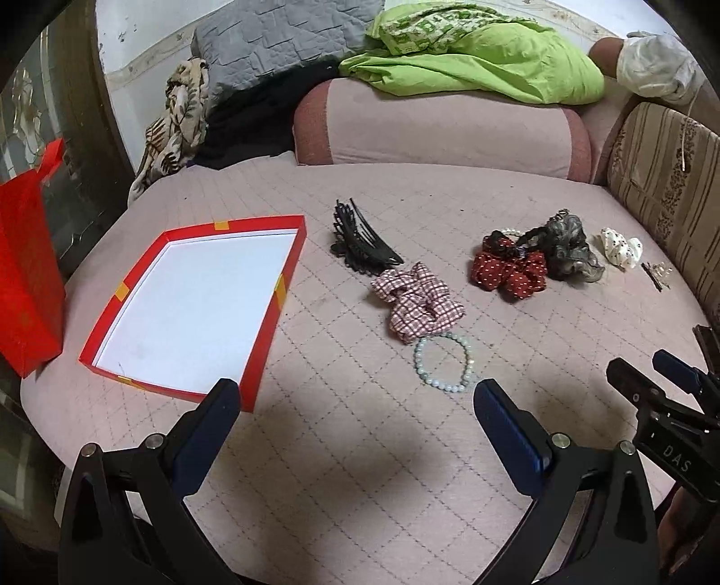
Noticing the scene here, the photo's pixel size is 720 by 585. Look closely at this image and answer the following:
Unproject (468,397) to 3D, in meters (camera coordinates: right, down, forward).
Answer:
(0.090, 0.079, 0.204)

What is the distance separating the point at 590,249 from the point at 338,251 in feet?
1.298

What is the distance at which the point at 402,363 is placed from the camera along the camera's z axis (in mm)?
233

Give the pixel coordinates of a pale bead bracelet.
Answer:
(443,365)

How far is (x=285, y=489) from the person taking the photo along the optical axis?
0.162 metres

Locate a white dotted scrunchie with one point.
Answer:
[621, 248]

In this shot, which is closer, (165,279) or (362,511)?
(362,511)

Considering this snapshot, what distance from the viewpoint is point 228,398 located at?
91mm

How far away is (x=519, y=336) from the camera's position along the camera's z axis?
240mm

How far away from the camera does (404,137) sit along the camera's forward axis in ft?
1.790

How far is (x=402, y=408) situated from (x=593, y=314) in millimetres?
260

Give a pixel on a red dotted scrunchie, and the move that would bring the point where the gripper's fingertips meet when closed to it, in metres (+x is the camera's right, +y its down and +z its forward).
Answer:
(509, 270), offset (0.163, -0.067, 0.136)

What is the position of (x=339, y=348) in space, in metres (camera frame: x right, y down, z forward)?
(-0.017, 0.043, 0.248)

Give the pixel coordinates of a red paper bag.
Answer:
(27, 270)

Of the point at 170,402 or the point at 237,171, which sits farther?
the point at 237,171

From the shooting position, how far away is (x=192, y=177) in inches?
23.54

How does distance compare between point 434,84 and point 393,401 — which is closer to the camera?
point 393,401

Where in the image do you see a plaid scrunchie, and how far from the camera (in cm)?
(416,302), 24.1 cm

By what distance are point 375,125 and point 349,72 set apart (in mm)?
209

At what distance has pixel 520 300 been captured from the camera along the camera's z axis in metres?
0.271

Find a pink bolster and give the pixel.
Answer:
(441,131)

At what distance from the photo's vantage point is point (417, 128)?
20.79 inches

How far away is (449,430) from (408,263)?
0.197m
